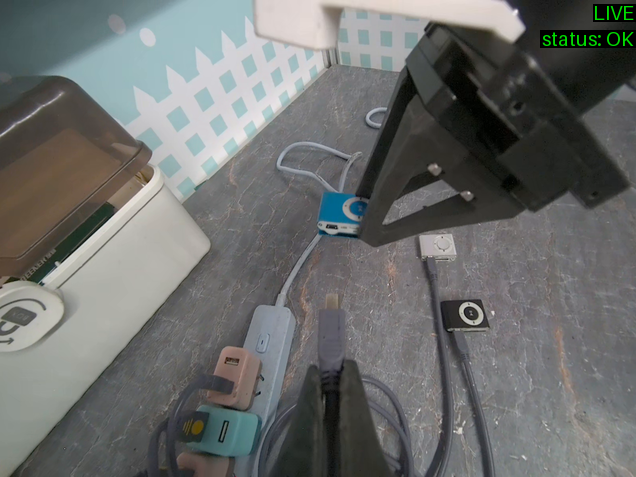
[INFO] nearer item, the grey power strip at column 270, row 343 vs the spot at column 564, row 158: the spot at column 564, row 158
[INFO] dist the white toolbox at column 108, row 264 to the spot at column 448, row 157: 32.2 cm
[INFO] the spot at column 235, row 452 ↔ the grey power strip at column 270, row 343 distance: 9.1 cm
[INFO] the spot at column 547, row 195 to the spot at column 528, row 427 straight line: 22.8 cm
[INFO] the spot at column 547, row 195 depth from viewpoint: 9.3 cm
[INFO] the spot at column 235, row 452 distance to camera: 20.4 cm
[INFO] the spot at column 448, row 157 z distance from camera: 10.3 cm
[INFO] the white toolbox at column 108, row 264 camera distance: 28.0 cm
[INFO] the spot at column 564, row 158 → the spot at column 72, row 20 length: 51.1 cm
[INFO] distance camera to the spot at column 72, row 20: 33.5 cm
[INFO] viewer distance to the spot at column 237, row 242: 40.3 cm
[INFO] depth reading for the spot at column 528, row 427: 22.1 cm
